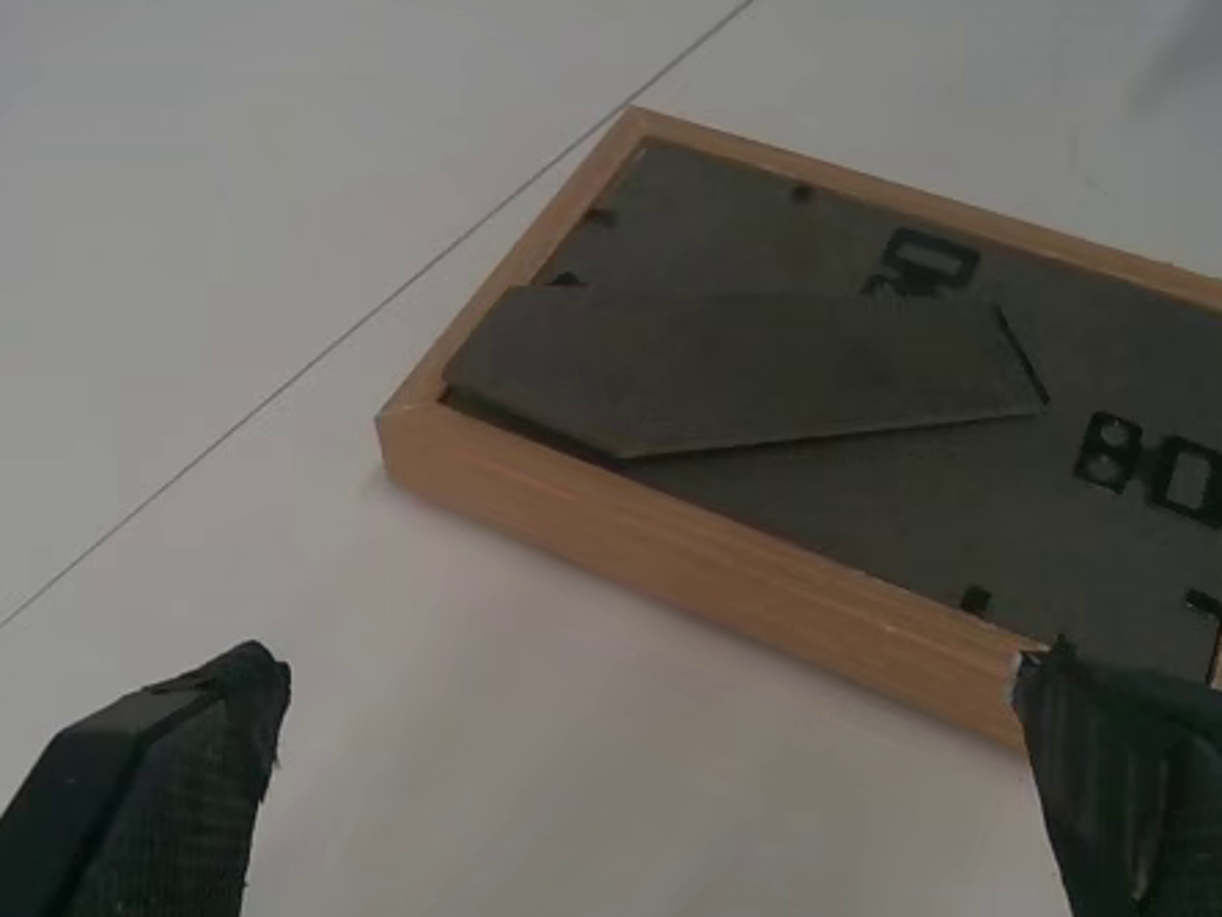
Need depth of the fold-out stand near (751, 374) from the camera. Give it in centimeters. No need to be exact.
approximately 22 cm

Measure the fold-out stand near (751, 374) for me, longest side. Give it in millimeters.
approximately 121 mm

